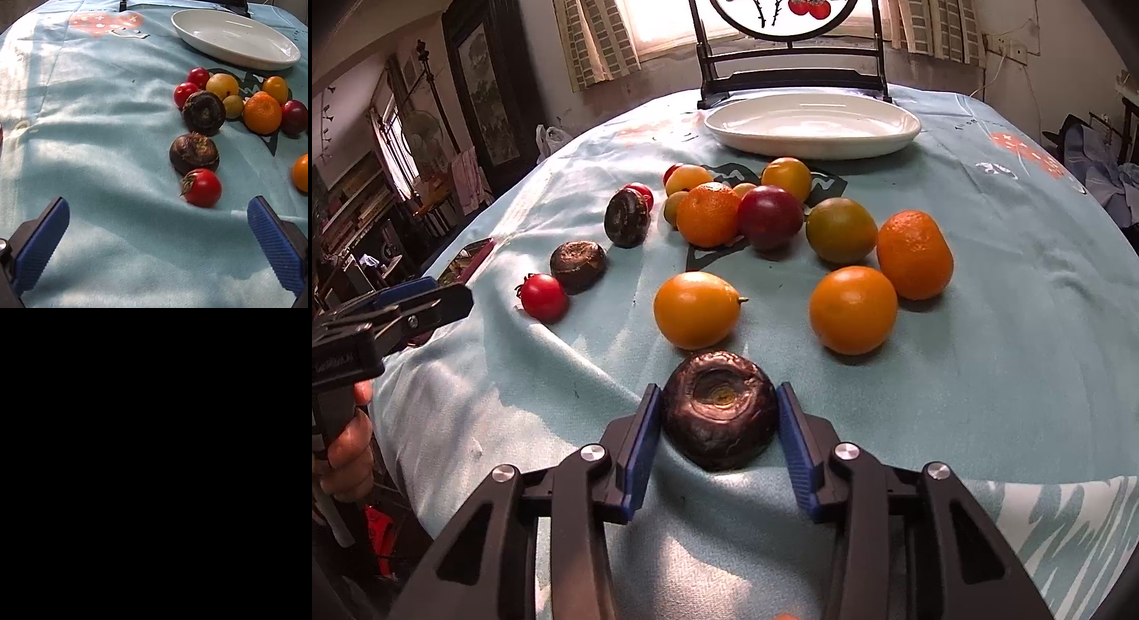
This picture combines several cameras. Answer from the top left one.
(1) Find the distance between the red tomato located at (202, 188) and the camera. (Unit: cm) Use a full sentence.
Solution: The depth of the red tomato located at (202, 188) is 16.1 cm.
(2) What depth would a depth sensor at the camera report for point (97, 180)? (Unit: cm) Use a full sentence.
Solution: Point (97, 180) lies at roughly 18.4 cm from the camera.
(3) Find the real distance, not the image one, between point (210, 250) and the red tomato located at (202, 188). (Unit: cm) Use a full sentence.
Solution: The vector from point (210, 250) to the red tomato located at (202, 188) has a length of 4.7 cm.
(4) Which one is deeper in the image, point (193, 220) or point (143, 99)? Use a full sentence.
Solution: Comparing point (193, 220) and point (143, 99), the more distant object is point (143, 99).
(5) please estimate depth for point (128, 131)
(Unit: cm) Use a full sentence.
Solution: Point (128, 131) lies at roughly 22.4 cm from the camera.
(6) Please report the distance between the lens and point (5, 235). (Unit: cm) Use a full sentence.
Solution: The camera is separated from point (5, 235) by 14.7 cm.
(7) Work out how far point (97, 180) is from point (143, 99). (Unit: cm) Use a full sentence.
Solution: The distance of point (97, 180) from point (143, 99) is about 11.6 cm.
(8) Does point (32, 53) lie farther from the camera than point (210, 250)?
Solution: yep
